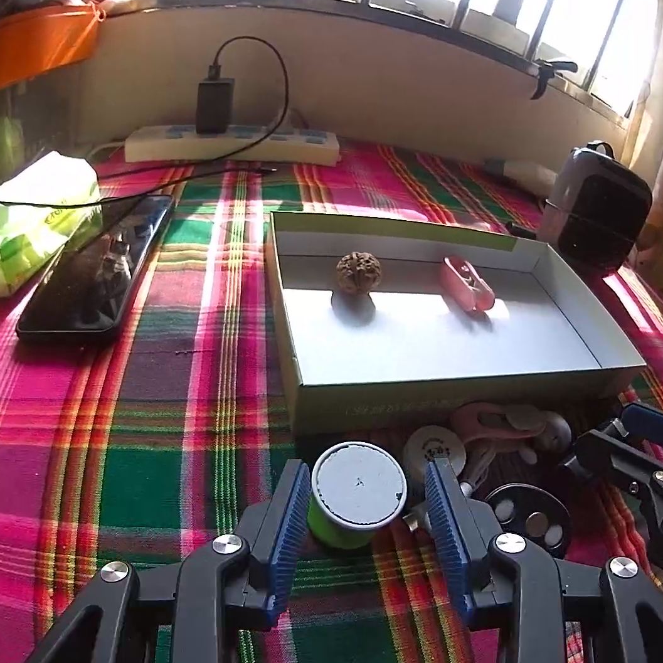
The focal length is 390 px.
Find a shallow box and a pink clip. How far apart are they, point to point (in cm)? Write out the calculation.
Shallow box: at (611, 377), depth ≈ 21.4 cm
Pink clip: at (468, 283), depth ≈ 26.6 cm
Offset in the image plane ≈ 10.8 cm
Depth offset = 26.6 − 21.4 = 5.2 cm
Straight-line distance = √(offset in the image plane² + depth offset²) = √(10.8² + 5.2²) = 12.0 cm
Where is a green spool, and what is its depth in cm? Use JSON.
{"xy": [358, 499], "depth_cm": 12.6}
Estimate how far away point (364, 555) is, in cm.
14.2
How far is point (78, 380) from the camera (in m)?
0.16
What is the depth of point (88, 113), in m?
0.34
